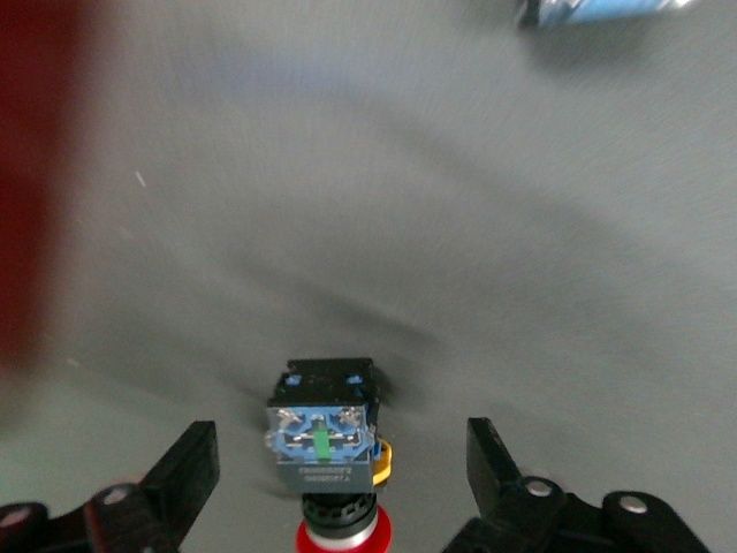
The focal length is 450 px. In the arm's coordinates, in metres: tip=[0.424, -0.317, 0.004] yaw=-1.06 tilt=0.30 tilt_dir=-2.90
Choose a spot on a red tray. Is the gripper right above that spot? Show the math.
Red tray: pixel (35, 173)
Where the gripper would land: (344, 450)
Error right in the image ≈ -0.101 m
Error up in the image ≈ 0.099 m
Image right, in the arm's axes = (cos(yaw), sin(yaw)) = (cos(-1.06), sin(-1.06)) = (0.489, -0.872)
Image up, in the arm's axes = (-sin(yaw), cos(yaw)) = (0.872, 0.489)
Move = error right × image right + error up × image up = -0.101 × (0.489, -0.872) + 0.099 × (0.872, 0.489) = (0.037, 0.136) m
Goal = tip + move = (0.424, -0.317) + (0.037, 0.136) = (0.461, -0.181) m
Length of the move = √(0.037² + 0.136²) = 0.141 m
Lined up (within 0.02 m)? 0.141 ≥ 0.02, so no
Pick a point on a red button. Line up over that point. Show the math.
Red button: pixel (328, 445)
Where the gripper would land: (344, 450)
Error right in the image ≈ -0.001 m
Error up in the image ≈ 0.020 m
Image right, in the arm's axes = (cos(yaw), sin(yaw)) = (cos(-1.06), sin(-1.06)) = (0.489, -0.872)
Image up, in the arm's axes = (-sin(yaw), cos(yaw)) = (0.872, 0.489)
Move = error right × image right + error up × image up = -0.001 × (0.489, -0.872) + 0.020 × (0.872, 0.489) = (0.017, 0.011) m
Goal = tip + move = (0.424, -0.317) + (0.017, 0.011) = (0.441, -0.306) m
Length of the move = √(0.017² + 0.011²) = 0.02025 m
Lined up before the move (within 0.02 m)? 0.02025 ≥ 0.02, so no
